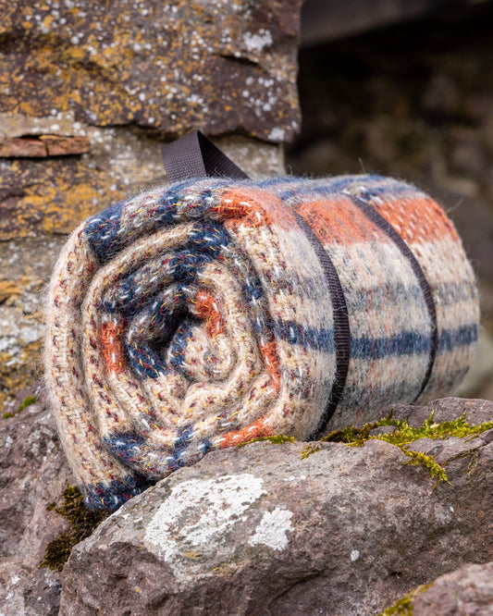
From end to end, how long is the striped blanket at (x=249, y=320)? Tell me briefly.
My estimate is 0.32 meters.

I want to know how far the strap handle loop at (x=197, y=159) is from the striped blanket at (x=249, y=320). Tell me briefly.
About 0.19 meters, straight-line.

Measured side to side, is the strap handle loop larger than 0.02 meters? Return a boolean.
true

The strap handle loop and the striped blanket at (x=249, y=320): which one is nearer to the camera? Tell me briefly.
It looks like the striped blanket is nearer.

